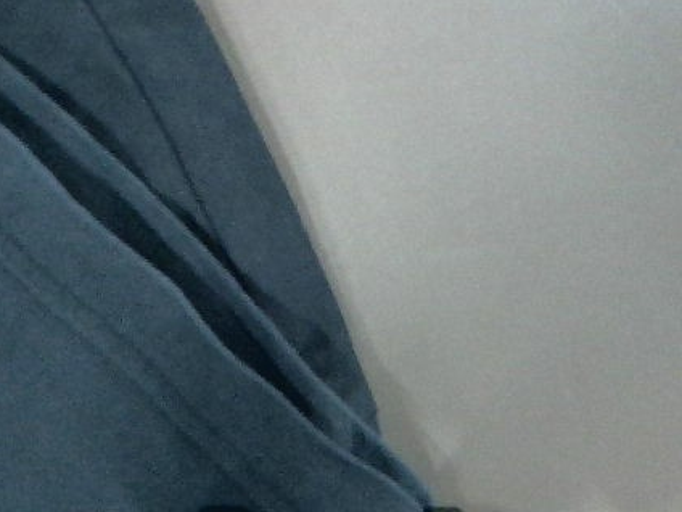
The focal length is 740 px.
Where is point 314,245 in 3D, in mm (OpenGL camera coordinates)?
(-5, 2, -150)

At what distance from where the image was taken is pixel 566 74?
153mm

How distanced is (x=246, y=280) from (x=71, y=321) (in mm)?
39

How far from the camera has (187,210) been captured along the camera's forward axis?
0.508ft

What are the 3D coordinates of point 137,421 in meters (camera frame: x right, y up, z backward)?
(-0.043, -0.035, -0.154)

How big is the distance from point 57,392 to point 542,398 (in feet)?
0.328

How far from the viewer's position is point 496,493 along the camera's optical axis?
146 millimetres

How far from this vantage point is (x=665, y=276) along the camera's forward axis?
14.9 centimetres

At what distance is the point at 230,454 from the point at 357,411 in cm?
2.8

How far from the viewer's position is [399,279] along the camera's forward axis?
150 millimetres

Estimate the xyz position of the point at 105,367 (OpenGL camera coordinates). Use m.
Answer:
(-0.050, -0.024, -0.154)

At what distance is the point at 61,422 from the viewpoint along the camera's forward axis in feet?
0.506

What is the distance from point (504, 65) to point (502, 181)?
23 millimetres

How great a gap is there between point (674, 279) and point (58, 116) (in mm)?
128

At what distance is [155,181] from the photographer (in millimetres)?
155

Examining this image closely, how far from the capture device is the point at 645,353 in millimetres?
148

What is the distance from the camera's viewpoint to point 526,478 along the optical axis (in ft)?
0.479
